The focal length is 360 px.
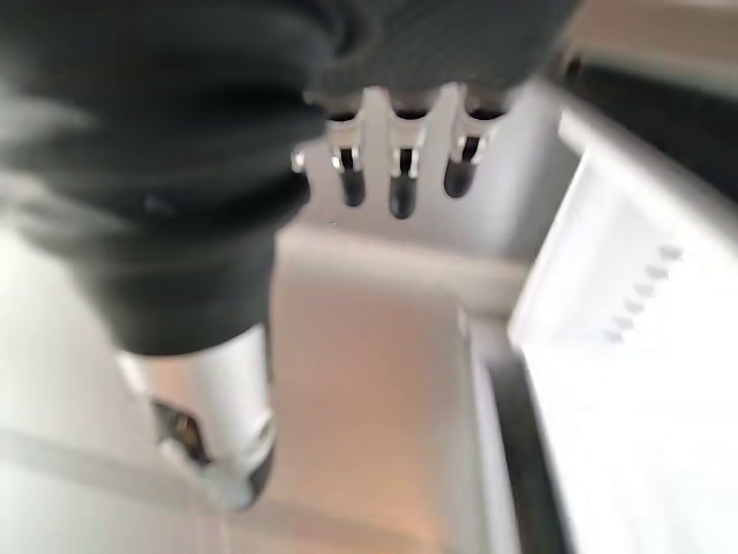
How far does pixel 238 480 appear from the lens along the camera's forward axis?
0.396ft

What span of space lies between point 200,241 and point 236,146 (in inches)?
0.76

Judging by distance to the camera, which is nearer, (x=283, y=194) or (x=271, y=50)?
(x=271, y=50)

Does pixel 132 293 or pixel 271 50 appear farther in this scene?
pixel 132 293

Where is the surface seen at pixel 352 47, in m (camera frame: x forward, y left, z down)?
(0.065, 0.000, -0.044)

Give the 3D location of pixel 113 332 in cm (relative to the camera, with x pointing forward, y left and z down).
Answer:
(8.3, 5.5, 0.9)

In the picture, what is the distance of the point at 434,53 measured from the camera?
0.232 ft

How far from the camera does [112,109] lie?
52 mm

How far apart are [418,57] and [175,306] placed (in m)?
0.071

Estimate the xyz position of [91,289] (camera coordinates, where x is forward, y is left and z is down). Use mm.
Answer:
(74, 53, -1)

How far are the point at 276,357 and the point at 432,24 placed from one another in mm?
688

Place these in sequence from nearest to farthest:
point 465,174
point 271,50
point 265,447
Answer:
1. point 271,50
2. point 265,447
3. point 465,174

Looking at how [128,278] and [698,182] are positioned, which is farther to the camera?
[698,182]

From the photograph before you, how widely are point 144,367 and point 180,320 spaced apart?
0.72 inches

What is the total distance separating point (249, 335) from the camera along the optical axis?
0.303ft

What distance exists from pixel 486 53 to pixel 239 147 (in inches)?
2.08

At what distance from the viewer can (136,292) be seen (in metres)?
0.074

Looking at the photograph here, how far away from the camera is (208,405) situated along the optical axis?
0.321 ft

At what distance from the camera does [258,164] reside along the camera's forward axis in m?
0.066

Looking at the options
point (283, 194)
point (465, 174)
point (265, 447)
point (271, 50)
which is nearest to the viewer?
point (271, 50)

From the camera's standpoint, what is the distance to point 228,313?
84mm

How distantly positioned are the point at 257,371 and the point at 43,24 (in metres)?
0.080

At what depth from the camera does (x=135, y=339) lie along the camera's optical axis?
0.274 ft
